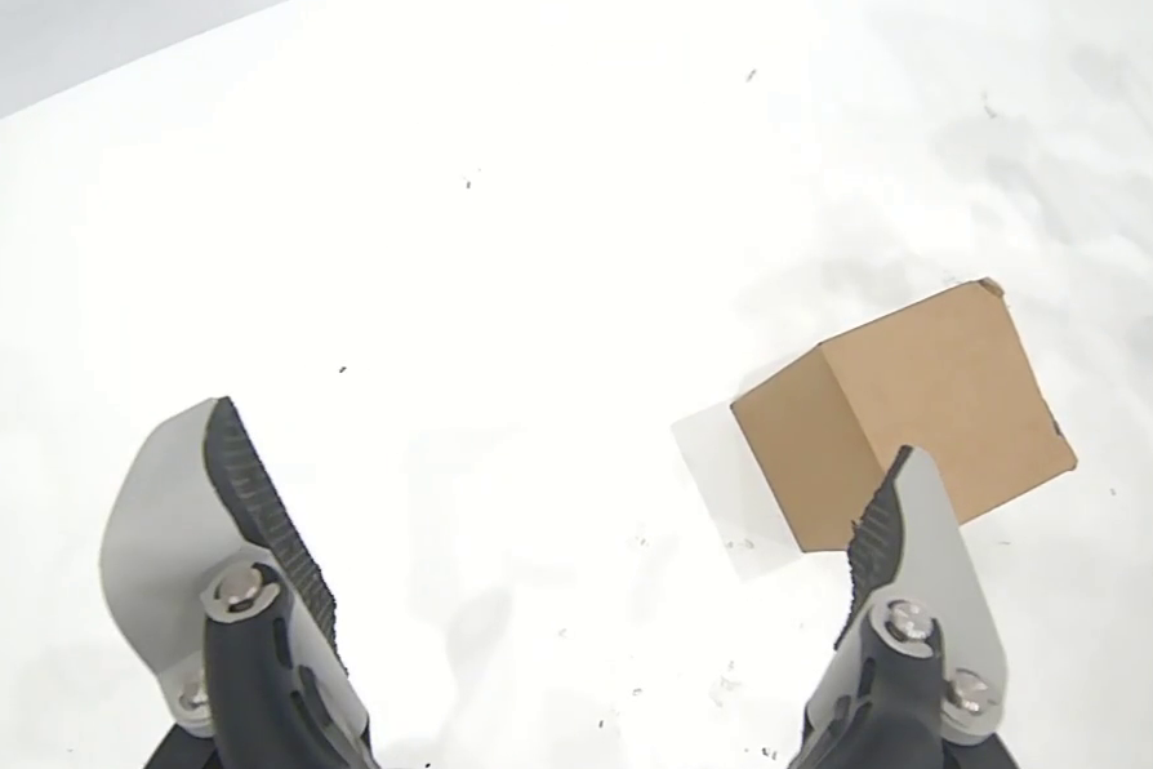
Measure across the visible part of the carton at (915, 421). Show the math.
True span ≈ 11.0 cm
Endpoints: (770, 485), (1031, 370)
Apparent span = √((1031 − 770)² + (485 − 370)²) = 285 px
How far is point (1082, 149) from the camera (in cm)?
37.6
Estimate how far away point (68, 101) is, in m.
0.272
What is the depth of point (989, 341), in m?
0.226
